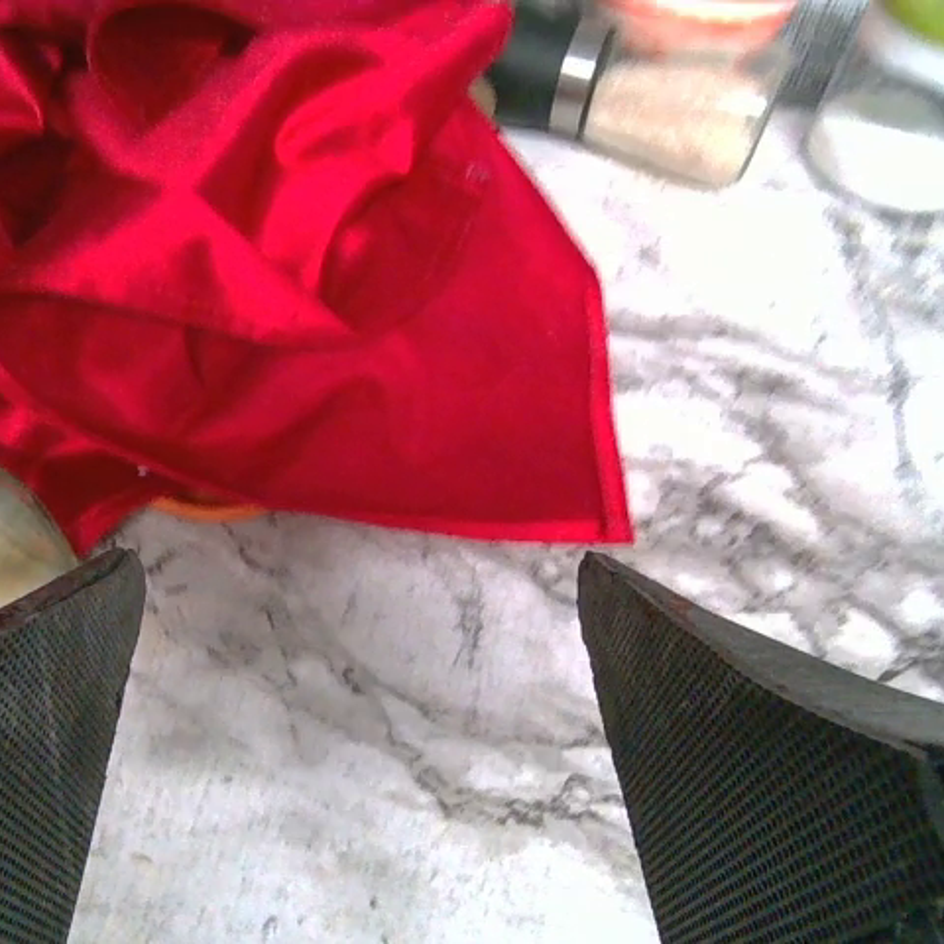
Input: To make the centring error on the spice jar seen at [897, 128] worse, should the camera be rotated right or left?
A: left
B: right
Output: A
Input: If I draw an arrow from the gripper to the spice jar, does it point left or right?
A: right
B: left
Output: A
